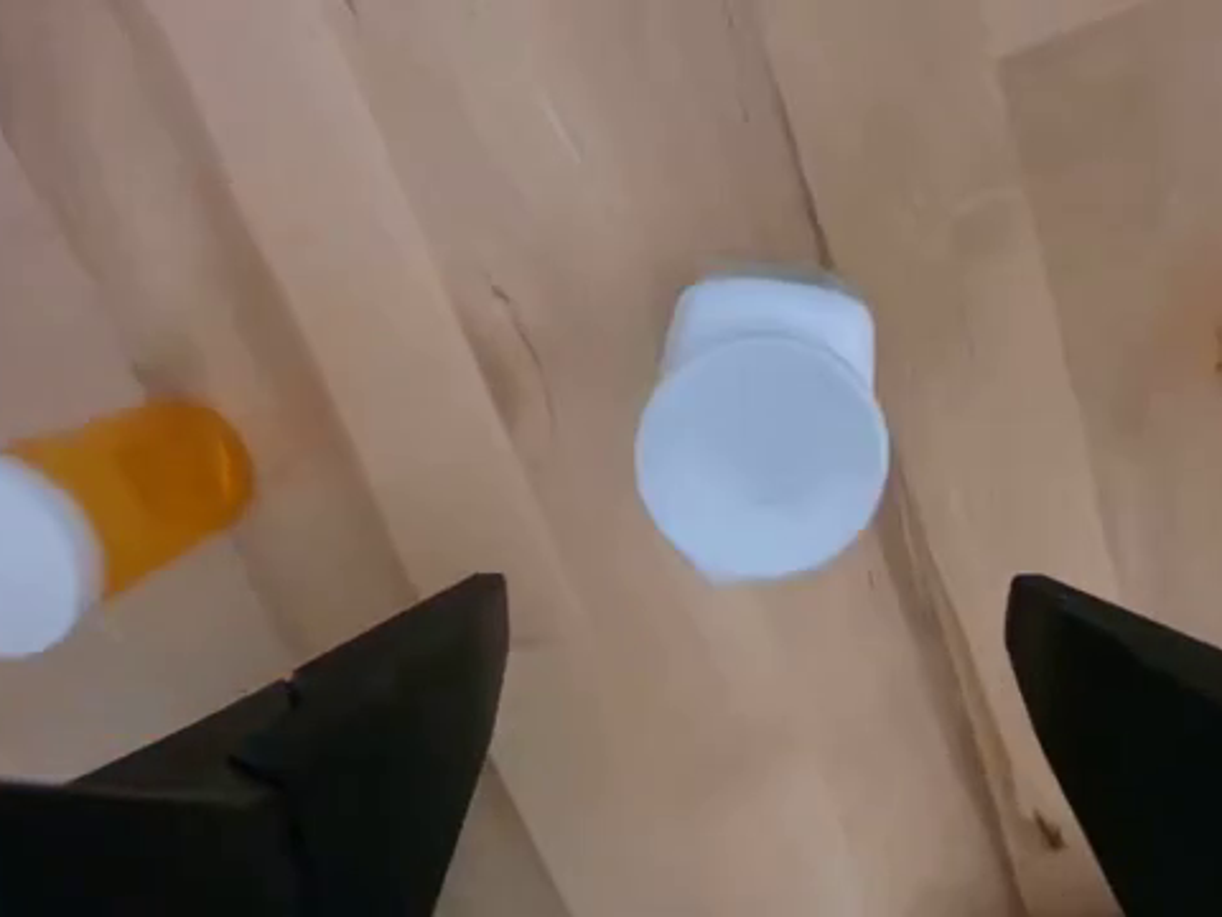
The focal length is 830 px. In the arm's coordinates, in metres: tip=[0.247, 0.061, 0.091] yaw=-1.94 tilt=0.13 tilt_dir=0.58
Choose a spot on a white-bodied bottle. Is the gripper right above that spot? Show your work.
White-bodied bottle: pixel (759, 439)
Going straight down, the gripper lands at: (770, 543)
Gap right in the picture ≈ -0.002 m
Gap up in the picture ≈ 0.016 m
Picture right, in the arm's axes = (cos(yaw), sin(yaw)) = (cos(-1.94), sin(-1.94)) = (-0.361, -0.933)
Picture up, in the arm's axes = (-sin(yaw), cos(yaw)) = (0.933, -0.361)
Move = gap right * picture right + gap up * picture up = -0.002 * (-0.361, -0.933) + 0.016 * (0.933, -0.361) = (0.016, -0.004) m
Goal = tip + move = (0.247, 0.061) + (0.016, -0.004) = (0.263, 0.057) m
Distance to move = sqrt(0.016^2 + (-0.004)^2) = 0.016 m
Lined up (within 0.02 m)? 0.016 < 0.02, so yes
